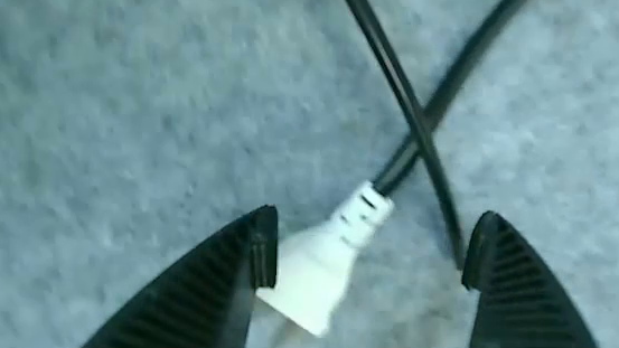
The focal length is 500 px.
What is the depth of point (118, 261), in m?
0.13
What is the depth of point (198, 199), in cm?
12.6
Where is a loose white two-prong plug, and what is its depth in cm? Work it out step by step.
Pixel: (315, 283)
Opposite edges: (286, 317), (355, 188)
Apparent size = √((355 − 286)² + (317 − 188)²) = 146 px
Real size ≈ 3.5 cm
Distance = focal length × real size ÷ apparent size = 500 × 3.5 ÷ 146 = 12.0 cm
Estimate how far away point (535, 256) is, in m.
0.10
